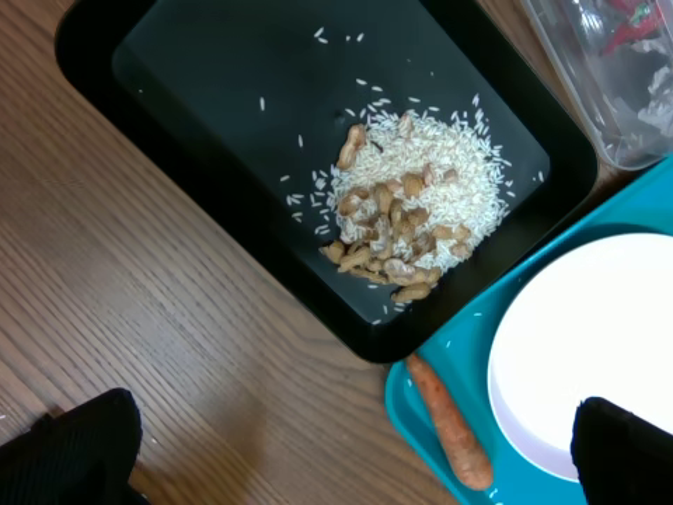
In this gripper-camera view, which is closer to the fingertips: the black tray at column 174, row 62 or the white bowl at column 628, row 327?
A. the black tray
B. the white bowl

A.

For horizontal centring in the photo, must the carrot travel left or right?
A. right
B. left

B.

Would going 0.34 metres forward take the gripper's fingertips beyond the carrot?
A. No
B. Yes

B.

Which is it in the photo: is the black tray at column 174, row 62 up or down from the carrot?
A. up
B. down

A.

